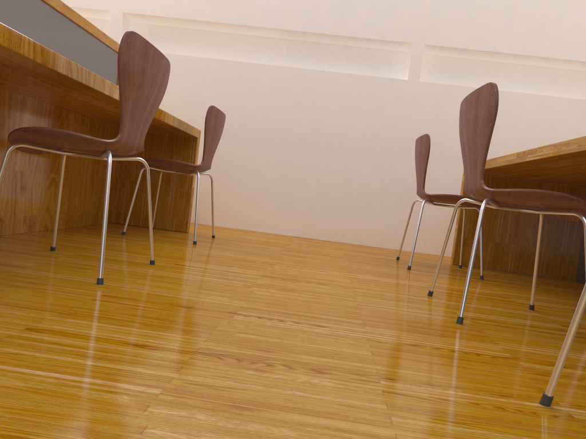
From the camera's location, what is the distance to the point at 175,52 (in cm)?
392

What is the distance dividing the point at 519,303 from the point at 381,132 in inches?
77.5

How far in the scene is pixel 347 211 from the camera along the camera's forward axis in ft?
12.0

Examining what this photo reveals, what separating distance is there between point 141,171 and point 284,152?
4.48ft

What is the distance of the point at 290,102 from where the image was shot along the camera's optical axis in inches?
144

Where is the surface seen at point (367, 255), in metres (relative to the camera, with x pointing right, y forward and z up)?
(0.44, 3.00, -0.21)

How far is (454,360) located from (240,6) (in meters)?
3.26

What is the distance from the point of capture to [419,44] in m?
3.58

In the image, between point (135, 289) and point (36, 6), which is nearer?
point (135, 289)

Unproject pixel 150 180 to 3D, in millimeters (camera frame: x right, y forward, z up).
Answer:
(-833, 2971, 229)

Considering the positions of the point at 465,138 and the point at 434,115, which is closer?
the point at 465,138

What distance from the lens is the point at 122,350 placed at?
2.86ft

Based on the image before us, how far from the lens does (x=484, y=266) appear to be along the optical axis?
3046 millimetres

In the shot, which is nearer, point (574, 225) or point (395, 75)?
point (574, 225)

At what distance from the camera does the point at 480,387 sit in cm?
91

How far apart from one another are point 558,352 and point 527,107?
9.01 feet

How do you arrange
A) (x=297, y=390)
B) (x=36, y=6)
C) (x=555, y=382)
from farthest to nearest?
(x=36, y=6) > (x=555, y=382) > (x=297, y=390)

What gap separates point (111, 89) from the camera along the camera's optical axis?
69.0 inches

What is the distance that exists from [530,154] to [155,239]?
1.73 m

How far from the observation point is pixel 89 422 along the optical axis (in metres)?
0.61

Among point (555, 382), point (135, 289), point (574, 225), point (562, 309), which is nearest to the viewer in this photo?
point (555, 382)

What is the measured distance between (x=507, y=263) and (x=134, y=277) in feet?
7.66

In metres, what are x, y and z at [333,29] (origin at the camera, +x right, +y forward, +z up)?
(0.29, 3.62, 1.36)
